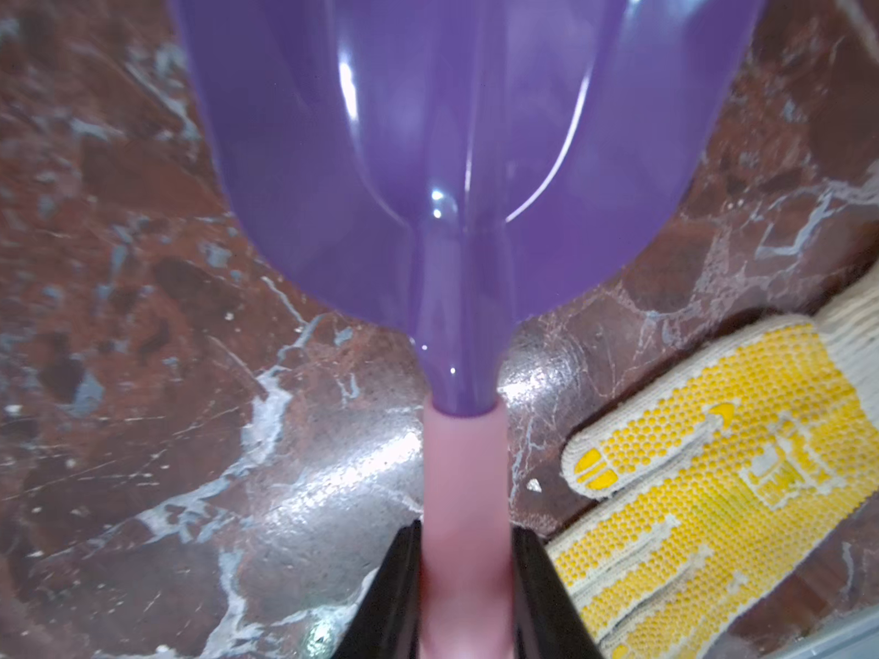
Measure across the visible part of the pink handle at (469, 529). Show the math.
Real span ≈ 1.9 cm
Opposite edges: (422, 529), (510, 529)
Span in pixels = 510 - 422 = 88 px
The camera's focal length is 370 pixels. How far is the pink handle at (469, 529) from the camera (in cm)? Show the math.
Distance from the camera = focal length × real span / span in pixels = 370 × 1.9 / 88 = 8.0 cm
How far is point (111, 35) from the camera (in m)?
0.106
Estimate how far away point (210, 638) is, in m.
0.173
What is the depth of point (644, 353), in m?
0.152
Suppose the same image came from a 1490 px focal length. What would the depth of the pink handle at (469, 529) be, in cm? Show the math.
Distance from the camera = focal length × real span / span in pixels = 1490 × 1.9 / 88 = 32.2 cm
